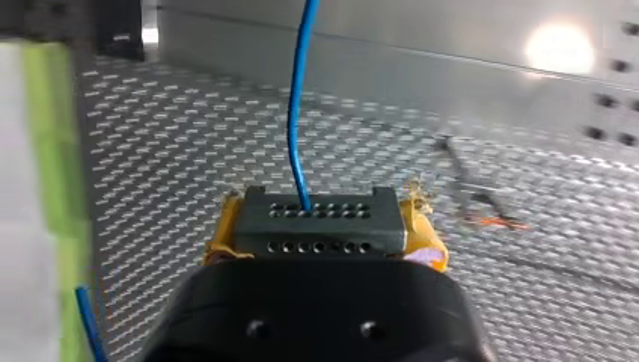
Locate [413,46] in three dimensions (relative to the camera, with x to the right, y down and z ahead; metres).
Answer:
(0.084, -0.123, 0.399)

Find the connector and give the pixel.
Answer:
(317,216)

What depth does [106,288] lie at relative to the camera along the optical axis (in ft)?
1.806

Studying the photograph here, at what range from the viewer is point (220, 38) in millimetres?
414

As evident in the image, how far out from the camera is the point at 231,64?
1.385ft

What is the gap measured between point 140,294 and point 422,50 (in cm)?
42.4

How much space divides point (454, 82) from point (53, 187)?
0.435 metres

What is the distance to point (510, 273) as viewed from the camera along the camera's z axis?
0.479 metres

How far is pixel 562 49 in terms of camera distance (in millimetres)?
387

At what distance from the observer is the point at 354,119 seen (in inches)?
16.98

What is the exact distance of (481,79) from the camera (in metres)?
0.404

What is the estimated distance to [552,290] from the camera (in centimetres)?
48.1

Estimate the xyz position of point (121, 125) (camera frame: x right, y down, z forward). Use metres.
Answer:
(-0.200, -0.061, 0.460)

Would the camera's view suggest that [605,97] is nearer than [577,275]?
Yes

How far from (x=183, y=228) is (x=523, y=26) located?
1.280ft

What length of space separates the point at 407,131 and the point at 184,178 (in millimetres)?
235

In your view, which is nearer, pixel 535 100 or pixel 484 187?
pixel 535 100

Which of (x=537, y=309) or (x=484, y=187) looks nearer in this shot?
(x=484, y=187)
